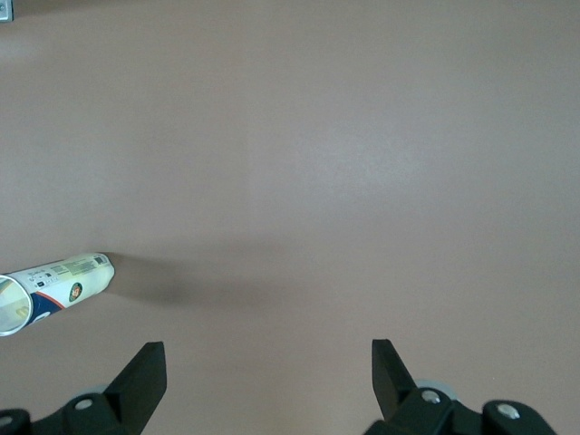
Robot self-check: advance 52 cm in gripper direction; still short of the can? (Y/N)
Answer:
N
Relative to where the hand is now, is the can left or right? Tell me briefly.
Answer:
Hmm, left.
